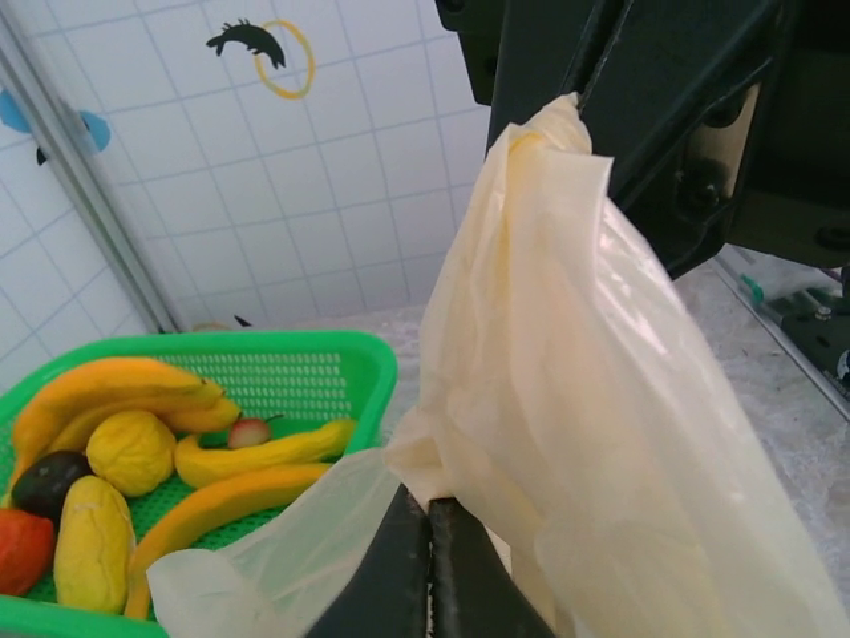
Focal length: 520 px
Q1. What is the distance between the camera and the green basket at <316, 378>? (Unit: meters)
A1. 0.469 meters

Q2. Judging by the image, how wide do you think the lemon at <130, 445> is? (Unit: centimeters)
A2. 7.4 centimeters

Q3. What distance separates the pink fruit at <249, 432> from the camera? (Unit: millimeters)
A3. 462 millimeters

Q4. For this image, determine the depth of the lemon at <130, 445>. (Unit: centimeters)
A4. 44.0 centimeters

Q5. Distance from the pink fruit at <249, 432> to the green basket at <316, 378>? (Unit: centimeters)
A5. 7.7 centimeters

